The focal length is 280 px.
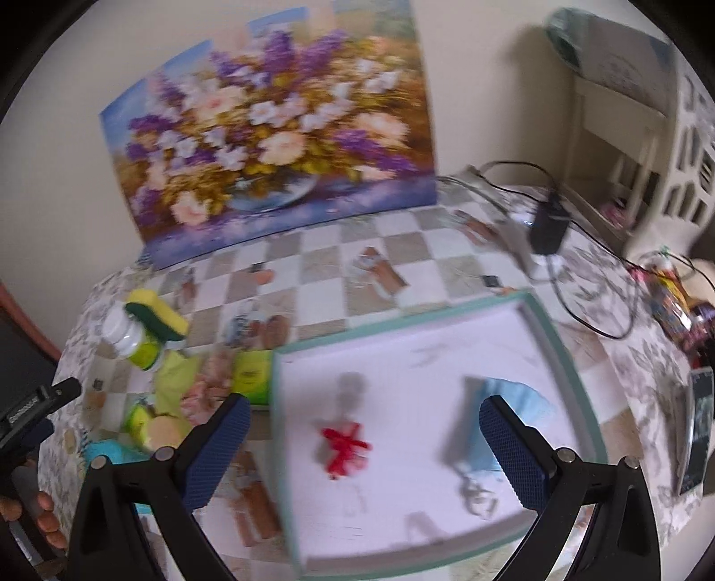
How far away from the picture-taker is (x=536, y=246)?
0.994ft

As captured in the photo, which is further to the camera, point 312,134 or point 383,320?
point 312,134

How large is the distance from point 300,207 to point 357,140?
148 mm

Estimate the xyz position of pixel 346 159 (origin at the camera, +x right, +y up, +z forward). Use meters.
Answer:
(-0.026, 0.247, 0.386)

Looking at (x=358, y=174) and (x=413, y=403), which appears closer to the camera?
(x=413, y=403)

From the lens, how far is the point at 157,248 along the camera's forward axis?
1.450 feet

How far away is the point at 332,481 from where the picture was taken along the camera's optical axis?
0.710ft

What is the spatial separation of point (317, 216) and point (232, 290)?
18.9 centimetres

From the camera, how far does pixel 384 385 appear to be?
0.265 metres

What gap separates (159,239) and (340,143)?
401 millimetres

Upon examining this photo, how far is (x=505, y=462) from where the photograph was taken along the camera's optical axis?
0.078 metres

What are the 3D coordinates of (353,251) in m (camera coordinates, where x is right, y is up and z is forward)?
(-0.013, 0.092, 0.390)

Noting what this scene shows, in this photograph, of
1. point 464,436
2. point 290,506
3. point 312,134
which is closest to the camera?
point 290,506

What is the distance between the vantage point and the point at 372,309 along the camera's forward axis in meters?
0.325

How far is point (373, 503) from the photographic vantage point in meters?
0.200

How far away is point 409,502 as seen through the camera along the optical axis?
197mm

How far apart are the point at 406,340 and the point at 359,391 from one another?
0.075 m

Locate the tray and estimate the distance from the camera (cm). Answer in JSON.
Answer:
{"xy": [526, 356], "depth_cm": 25.8}
